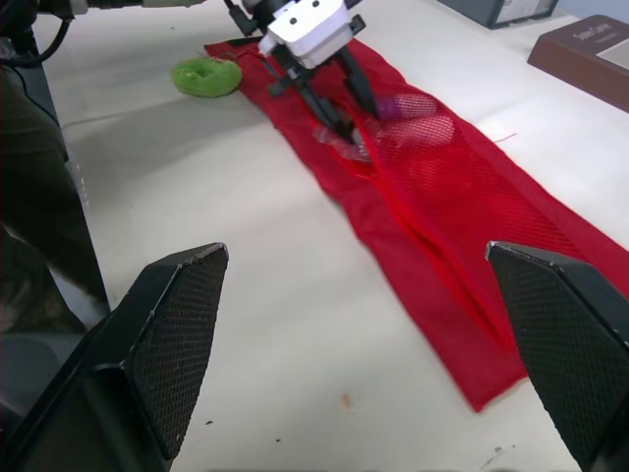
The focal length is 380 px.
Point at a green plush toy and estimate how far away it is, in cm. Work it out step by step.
Pixel: (210, 78)
Edges: (171, 74), (240, 80)
Apparent span = √((240 − 171)² + (80 − 74)²) = 69 px
Actual span ≈ 7.2 cm
Depth = focal length × actual span / apparent span = 380 × 7.2 / 69 = 39.7 cm
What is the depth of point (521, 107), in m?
0.423
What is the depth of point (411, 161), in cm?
33.4
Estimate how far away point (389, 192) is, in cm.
31.0
